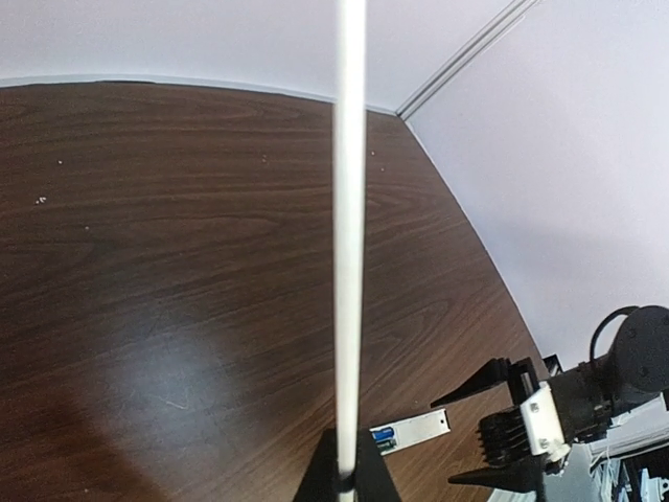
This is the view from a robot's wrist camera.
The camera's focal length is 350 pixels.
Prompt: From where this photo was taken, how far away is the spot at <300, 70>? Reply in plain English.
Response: The depth of the spot at <300, 70> is 561 mm.

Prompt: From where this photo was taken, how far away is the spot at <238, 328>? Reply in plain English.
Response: The depth of the spot at <238, 328> is 310 mm.

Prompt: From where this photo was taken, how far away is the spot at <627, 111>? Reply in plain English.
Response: The depth of the spot at <627, 111> is 503 mm.

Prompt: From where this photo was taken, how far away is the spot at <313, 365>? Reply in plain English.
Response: The depth of the spot at <313, 365> is 340 mm.

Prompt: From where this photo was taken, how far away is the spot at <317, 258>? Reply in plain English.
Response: The depth of the spot at <317, 258> is 413 mm.

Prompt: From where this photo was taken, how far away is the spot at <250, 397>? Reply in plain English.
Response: The depth of the spot at <250, 397> is 284 mm.

